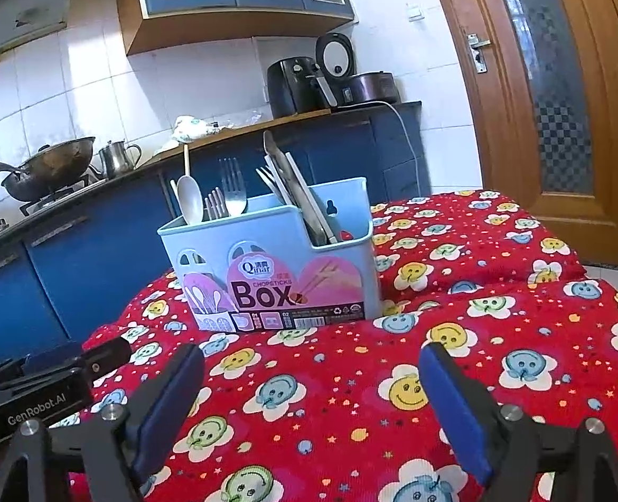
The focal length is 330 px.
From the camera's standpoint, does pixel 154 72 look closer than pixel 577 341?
No

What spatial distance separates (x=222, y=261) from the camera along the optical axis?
0.269 metres

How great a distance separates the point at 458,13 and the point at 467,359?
149.6 centimetres

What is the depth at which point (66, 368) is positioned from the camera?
114 millimetres

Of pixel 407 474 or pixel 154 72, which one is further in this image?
pixel 154 72

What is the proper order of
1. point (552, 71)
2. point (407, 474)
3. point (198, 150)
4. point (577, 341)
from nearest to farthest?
point (407, 474) → point (577, 341) → point (198, 150) → point (552, 71)

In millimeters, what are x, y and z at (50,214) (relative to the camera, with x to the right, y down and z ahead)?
(-574, -87, 550)

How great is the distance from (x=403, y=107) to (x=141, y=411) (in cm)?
155.5

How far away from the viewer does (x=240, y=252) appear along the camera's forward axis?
262 mm

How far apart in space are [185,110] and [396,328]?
1321 millimetres

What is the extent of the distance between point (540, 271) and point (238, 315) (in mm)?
294

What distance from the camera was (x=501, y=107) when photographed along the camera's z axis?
110.8 centimetres

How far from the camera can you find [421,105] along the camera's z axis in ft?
4.645

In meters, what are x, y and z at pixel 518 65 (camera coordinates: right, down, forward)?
(0.856, -0.771, 0.962)

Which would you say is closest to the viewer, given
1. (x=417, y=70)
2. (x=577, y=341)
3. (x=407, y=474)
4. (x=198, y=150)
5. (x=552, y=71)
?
(x=407, y=474)

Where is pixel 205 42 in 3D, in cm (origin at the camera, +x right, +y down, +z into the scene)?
(-47.5, -96.3, 120.9)

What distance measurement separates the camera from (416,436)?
0.461ft

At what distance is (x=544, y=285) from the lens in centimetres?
22.1

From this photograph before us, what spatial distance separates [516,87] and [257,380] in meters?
1.431

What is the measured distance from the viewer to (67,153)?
67.8 cm

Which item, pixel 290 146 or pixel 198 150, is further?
pixel 290 146

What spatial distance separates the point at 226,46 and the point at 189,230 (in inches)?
55.92

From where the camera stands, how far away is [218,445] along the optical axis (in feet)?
0.545
